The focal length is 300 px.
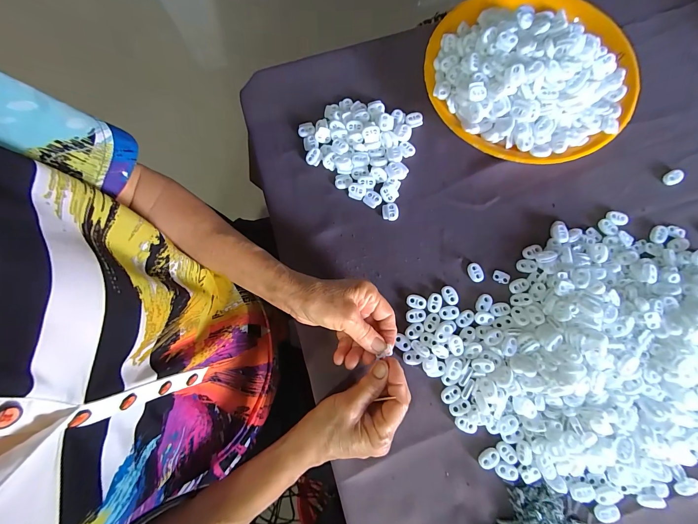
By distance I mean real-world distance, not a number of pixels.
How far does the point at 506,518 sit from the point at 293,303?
11.98 inches

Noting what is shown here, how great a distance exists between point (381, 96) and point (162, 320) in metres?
0.366

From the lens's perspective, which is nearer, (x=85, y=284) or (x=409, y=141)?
(x=85, y=284)

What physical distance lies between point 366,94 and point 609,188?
0.328m

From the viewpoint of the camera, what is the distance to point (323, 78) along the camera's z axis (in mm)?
417

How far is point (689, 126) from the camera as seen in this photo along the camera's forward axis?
0.383 m

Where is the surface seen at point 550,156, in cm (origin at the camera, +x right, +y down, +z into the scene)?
(22.7, -11.9, 33.8)

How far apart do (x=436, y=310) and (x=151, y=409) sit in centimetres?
28.1

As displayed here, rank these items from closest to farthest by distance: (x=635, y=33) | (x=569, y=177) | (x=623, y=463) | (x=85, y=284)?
(x=85, y=284) → (x=623, y=463) → (x=569, y=177) → (x=635, y=33)

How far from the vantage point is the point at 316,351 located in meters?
0.339

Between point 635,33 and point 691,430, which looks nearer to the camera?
point 691,430

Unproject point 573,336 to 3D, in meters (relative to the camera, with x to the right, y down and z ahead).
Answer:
(0.231, 0.077, 0.308)

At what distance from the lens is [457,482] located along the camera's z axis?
0.311 m

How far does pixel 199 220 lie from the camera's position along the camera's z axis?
0.301 metres

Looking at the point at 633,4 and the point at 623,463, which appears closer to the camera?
the point at 623,463

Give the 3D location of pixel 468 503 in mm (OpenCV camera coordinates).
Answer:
(123, 247, 307)

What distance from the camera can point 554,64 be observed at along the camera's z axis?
12.71 inches

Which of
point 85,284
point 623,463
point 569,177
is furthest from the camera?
point 569,177

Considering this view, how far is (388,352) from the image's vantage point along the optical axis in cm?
29.9

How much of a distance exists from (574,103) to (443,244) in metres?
0.206

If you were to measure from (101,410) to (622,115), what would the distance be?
55.5 cm

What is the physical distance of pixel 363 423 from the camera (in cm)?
26.7

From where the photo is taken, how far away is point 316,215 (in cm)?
37.0
